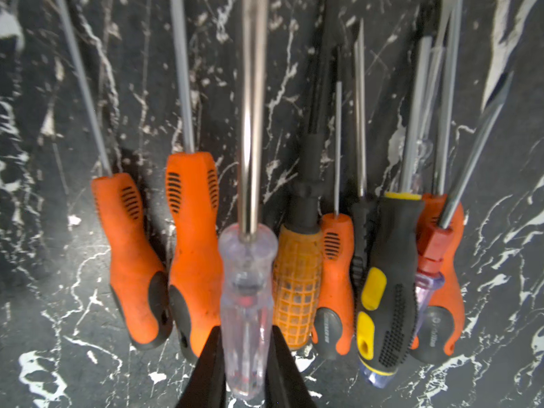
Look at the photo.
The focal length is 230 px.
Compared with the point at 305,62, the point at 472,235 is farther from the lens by 0.058 meters.
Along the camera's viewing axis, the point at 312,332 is 0.141 meters out.
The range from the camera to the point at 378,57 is 0.110 meters.
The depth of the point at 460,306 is 0.138 meters.
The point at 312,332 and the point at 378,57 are 0.140 meters apart.
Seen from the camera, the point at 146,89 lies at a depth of 0.092 meters.
